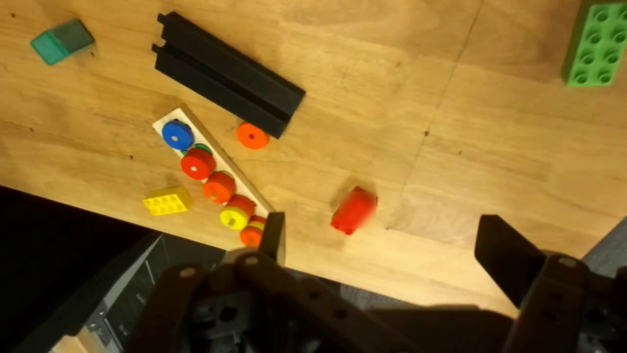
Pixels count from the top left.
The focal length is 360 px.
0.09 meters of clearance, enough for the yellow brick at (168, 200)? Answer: yes
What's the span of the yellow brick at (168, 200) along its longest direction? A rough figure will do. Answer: 0.07 meters
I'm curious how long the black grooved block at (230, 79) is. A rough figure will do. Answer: 0.15 meters
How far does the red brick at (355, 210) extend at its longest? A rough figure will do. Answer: 0.06 meters
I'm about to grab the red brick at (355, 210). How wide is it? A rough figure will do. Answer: 0.04 meters
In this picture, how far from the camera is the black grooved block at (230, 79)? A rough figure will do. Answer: 0.37 meters
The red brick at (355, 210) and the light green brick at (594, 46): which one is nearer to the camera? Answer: the light green brick
